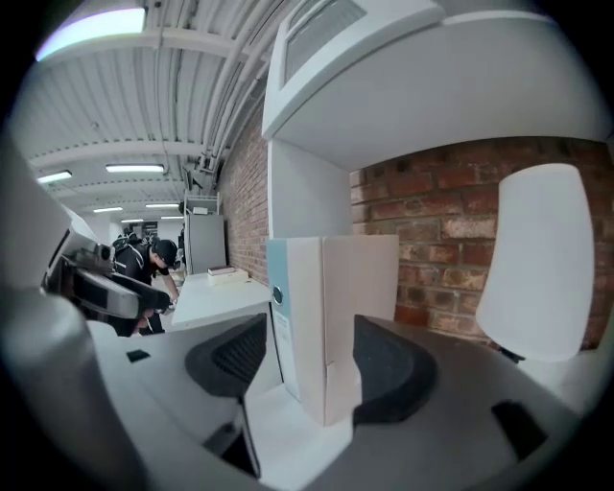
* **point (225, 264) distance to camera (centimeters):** 195.8
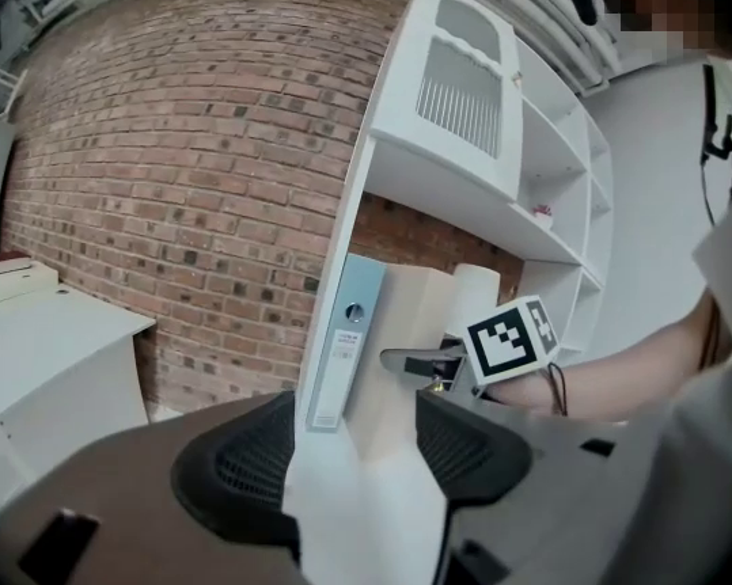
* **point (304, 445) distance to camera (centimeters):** 29.0
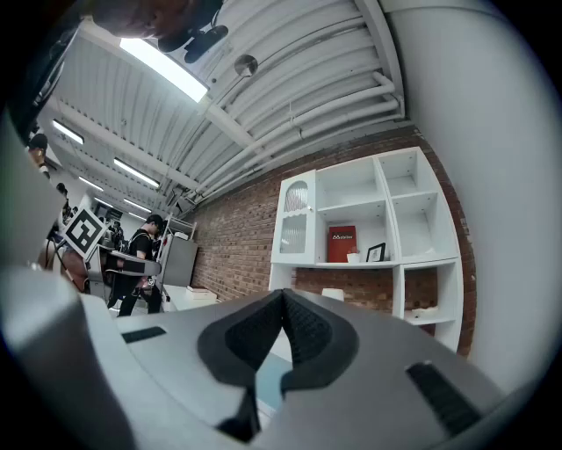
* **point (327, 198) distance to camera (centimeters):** 102.3
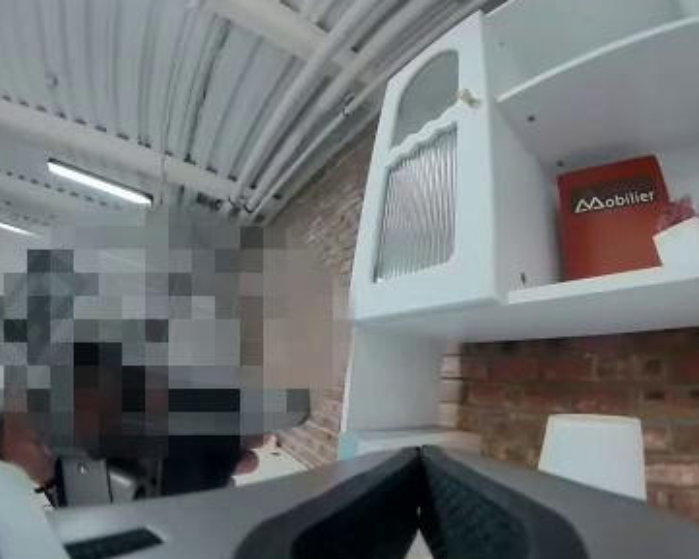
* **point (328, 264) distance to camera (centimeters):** 146.7
